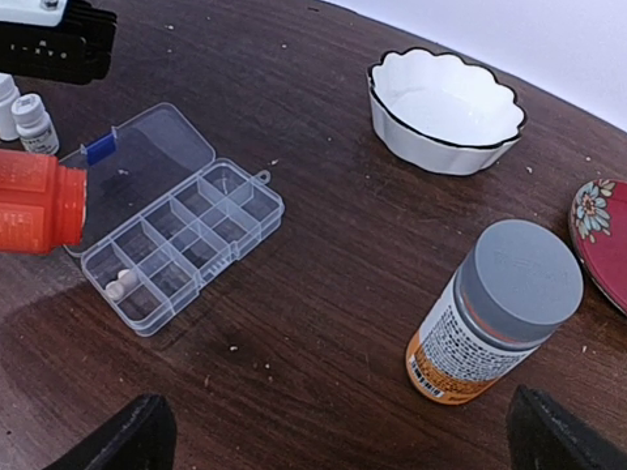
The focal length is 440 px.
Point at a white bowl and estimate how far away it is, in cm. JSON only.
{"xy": [446, 116], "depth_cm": 39.8}
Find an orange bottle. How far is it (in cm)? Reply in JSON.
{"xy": [16, 201], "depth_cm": 17.2}
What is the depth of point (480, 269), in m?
0.163
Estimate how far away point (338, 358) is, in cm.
24.0
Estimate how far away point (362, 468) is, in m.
0.197
